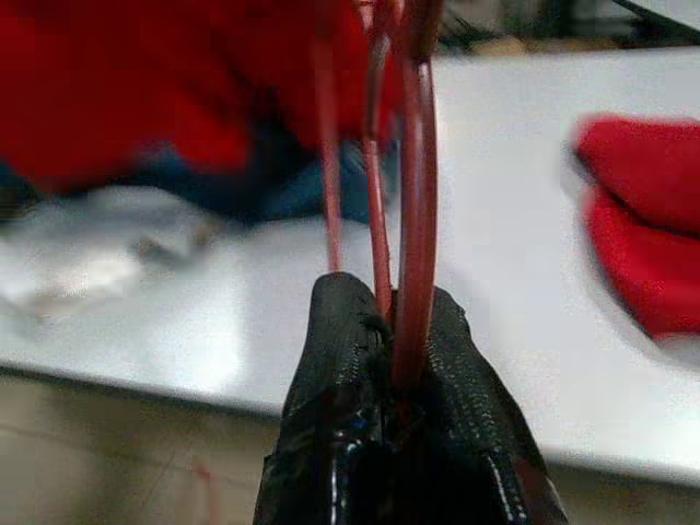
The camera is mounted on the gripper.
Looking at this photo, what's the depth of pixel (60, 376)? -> 242 mm
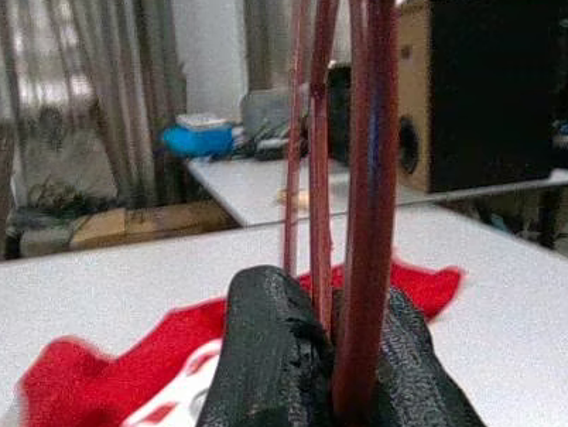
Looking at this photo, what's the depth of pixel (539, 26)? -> 999 mm
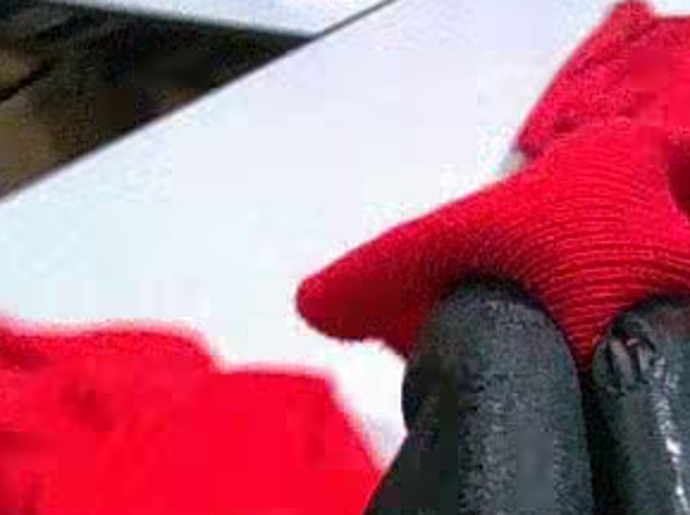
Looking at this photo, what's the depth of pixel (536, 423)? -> 66 mm
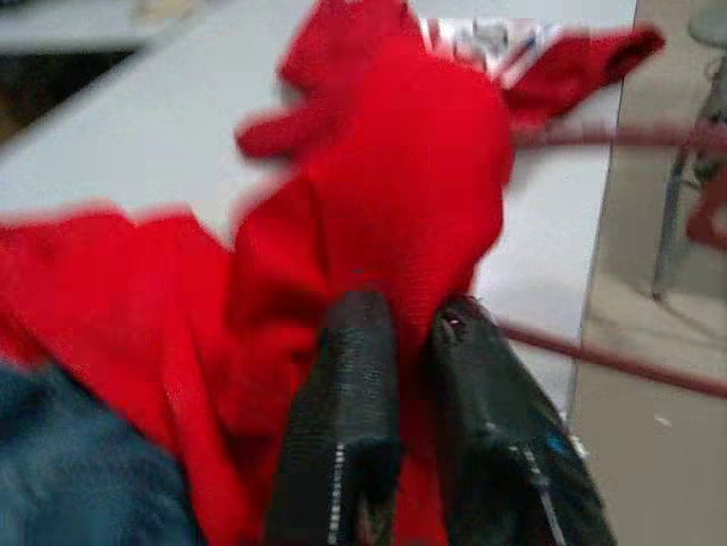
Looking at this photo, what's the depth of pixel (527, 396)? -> 64 mm
